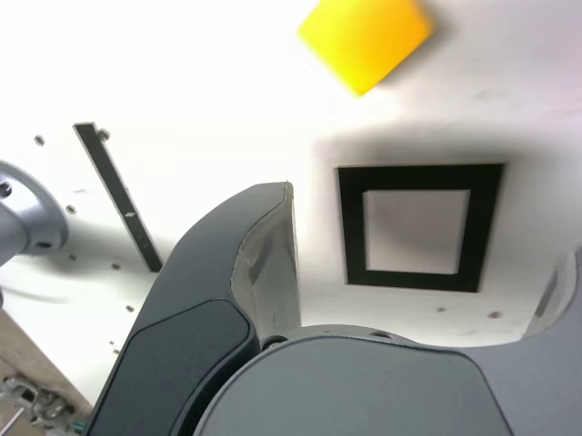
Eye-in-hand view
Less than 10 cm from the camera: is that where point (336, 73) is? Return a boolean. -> false
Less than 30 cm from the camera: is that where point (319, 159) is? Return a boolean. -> true
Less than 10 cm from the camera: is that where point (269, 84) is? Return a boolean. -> false
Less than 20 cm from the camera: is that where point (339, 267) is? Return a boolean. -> false
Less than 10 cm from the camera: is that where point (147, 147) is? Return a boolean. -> false
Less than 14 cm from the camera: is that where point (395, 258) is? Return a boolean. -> false
